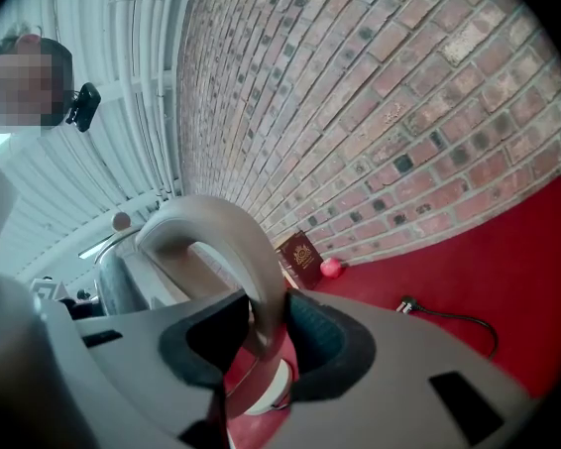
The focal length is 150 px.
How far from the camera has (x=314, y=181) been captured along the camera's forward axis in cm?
50.4

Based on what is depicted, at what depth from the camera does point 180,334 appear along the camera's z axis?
4.8cm

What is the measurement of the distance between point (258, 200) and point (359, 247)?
0.54 meters

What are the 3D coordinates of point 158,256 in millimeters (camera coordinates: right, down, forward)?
(-111, 30, 110)

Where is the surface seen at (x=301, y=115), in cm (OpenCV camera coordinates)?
(7.3, -33.9, 40.4)

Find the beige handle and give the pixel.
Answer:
[246, 263]

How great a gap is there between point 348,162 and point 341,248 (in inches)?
12.66

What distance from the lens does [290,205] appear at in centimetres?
64.3

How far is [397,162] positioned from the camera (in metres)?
0.30

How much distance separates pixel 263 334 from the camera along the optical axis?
0.10 meters

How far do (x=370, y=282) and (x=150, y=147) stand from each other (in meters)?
2.03

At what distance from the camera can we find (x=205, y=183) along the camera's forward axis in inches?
49.34

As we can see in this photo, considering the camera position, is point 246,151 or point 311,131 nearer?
point 311,131

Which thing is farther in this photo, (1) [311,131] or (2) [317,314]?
(1) [311,131]

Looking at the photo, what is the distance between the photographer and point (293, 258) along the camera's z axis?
1.960 feet

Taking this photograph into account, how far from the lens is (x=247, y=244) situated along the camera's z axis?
9.3 cm

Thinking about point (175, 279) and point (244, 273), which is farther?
point (175, 279)

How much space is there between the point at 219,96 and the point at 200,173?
0.81 meters
